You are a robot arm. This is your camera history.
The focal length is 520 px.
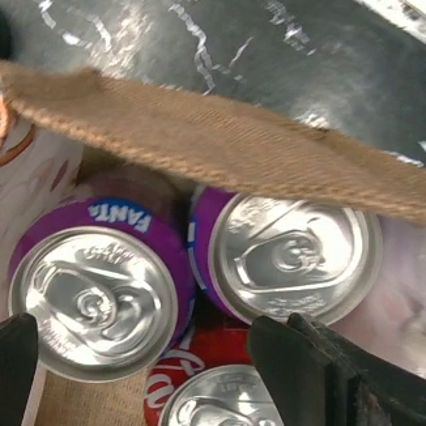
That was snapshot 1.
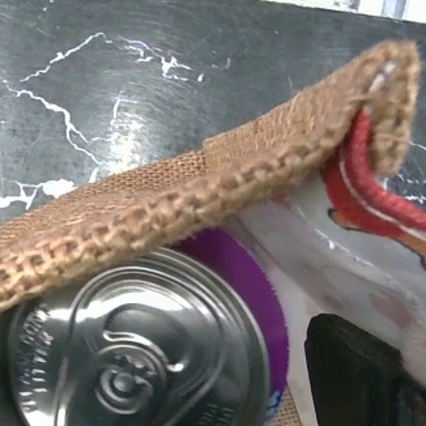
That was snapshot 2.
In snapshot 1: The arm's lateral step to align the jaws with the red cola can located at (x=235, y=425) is 2.5 cm to the right.
